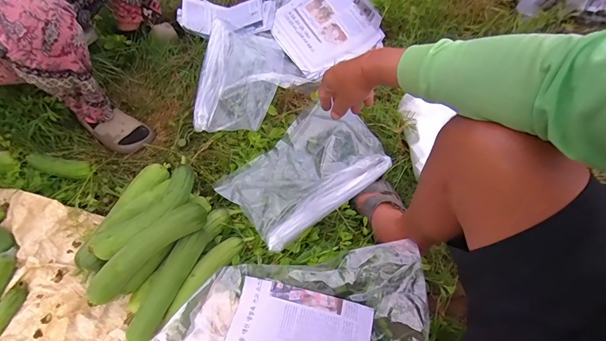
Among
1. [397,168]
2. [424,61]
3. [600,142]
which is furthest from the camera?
[397,168]

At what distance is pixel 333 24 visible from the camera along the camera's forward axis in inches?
41.75

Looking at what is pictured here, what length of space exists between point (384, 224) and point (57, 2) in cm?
75.7

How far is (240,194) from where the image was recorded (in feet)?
2.561

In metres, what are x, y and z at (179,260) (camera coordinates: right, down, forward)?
(-0.249, 0.183, 0.685)

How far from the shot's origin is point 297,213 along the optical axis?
28.50 inches

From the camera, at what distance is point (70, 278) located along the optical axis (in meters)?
0.730

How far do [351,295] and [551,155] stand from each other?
442mm

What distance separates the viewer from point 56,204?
0.761 meters

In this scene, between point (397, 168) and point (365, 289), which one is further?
point (397, 168)

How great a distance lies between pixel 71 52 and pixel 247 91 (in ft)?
1.255

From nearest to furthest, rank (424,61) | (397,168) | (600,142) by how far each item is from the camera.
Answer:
(600,142), (424,61), (397,168)

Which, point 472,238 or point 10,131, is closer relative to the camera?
point 472,238

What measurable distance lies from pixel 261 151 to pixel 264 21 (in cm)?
47.5

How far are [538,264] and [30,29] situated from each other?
0.826m

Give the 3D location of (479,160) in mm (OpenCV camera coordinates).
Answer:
(198, -11, 378)

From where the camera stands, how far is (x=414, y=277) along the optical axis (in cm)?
62.5

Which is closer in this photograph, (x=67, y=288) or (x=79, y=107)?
(x=67, y=288)

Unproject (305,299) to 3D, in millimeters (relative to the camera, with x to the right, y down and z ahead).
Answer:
(4, 258, 677)

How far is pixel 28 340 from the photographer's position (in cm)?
67.3

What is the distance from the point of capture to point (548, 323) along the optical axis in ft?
1.253

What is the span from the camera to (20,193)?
2.572 feet

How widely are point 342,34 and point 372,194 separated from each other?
54.4cm
